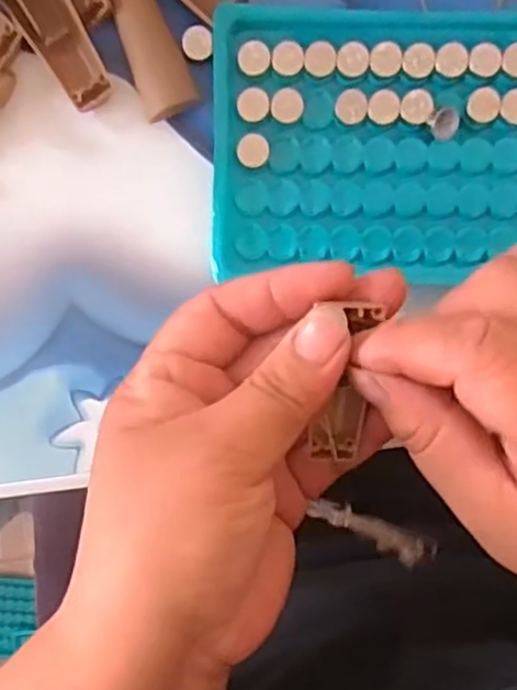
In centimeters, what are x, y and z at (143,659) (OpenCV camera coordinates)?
(-3.1, 8.5, 18.5)

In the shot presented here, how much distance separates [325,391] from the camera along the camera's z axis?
211 mm

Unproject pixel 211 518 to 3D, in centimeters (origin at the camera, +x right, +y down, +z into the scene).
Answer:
(-1.3, 4.6, 18.9)

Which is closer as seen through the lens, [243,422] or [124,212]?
[243,422]

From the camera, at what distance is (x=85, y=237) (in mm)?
270

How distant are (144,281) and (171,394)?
0.223ft

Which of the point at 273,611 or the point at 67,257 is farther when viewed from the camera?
the point at 67,257

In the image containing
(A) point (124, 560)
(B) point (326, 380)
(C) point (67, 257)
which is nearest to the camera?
(A) point (124, 560)

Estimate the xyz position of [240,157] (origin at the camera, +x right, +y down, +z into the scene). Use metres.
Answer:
(-0.007, -0.065, 0.271)

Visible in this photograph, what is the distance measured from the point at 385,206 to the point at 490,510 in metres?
0.12

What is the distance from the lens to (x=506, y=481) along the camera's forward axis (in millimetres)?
205

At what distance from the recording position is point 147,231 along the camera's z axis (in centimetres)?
27.1

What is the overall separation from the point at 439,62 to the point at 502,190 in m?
0.05

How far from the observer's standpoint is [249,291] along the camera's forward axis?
0.23m

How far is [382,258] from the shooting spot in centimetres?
27.8

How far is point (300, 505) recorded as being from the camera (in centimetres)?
24.3

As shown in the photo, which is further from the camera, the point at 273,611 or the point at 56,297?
the point at 56,297

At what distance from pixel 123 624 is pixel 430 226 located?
18.0 centimetres

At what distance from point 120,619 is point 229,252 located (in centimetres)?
13.9

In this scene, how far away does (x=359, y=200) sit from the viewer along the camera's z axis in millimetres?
278

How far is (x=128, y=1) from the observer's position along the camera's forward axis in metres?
0.27

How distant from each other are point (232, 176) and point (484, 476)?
13.7 centimetres

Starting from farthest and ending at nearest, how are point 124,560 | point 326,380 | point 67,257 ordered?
1. point 67,257
2. point 326,380
3. point 124,560
